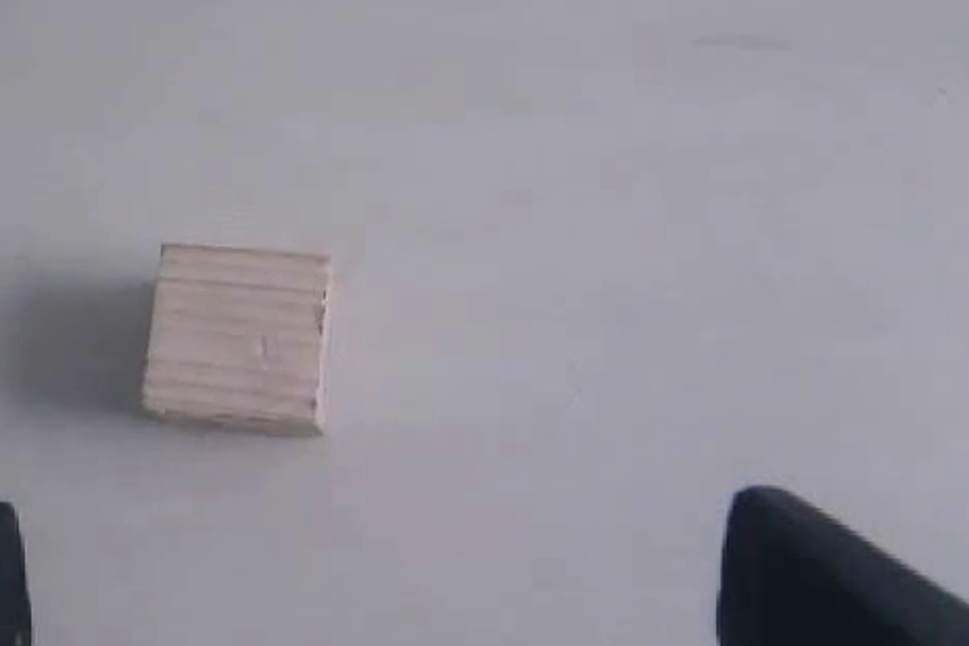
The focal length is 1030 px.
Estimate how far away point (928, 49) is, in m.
0.357
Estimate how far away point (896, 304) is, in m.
0.336
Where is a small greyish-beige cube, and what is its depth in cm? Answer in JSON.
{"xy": [237, 312], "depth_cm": 29.1}
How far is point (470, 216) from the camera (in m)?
0.348
